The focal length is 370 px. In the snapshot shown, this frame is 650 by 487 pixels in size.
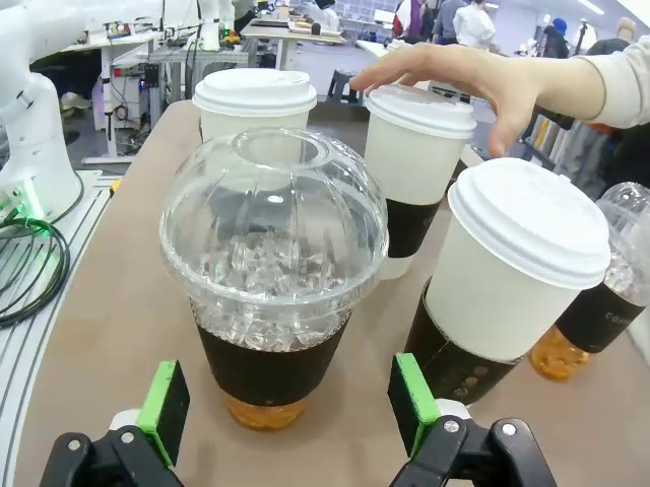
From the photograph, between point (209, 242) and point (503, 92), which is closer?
point (209, 242)

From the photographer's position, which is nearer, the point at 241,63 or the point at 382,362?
the point at 382,362

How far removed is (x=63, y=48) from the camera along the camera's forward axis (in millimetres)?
453

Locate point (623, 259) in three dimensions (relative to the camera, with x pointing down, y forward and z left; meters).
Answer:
(0.003, 0.188, -0.198)

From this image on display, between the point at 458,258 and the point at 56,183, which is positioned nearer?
the point at 458,258

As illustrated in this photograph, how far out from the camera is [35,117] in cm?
43.3

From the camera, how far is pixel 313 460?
0.671 feet

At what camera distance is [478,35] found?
377.4 centimetres

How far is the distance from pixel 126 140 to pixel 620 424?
2.920 m

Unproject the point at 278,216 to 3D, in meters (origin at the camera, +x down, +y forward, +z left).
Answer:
(-0.012, 0.112, 0.014)

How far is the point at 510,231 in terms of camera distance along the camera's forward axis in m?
0.137

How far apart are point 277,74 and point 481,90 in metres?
0.176

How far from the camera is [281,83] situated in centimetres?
22.8

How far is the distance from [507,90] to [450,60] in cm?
5.6

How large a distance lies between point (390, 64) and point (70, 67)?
2.747 m

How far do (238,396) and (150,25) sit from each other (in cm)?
242.0

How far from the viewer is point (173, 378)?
11.1 cm

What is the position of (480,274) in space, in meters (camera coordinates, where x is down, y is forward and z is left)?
(0.009, 0.152, -0.068)

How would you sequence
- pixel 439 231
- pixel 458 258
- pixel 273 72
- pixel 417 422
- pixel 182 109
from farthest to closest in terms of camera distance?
pixel 182 109 → pixel 439 231 → pixel 273 72 → pixel 458 258 → pixel 417 422

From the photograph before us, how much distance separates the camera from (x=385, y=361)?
27.1cm

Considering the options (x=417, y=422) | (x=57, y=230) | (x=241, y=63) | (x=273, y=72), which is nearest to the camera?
(x=417, y=422)

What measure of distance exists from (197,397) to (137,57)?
2.870 metres

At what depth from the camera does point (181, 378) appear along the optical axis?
11.9 cm
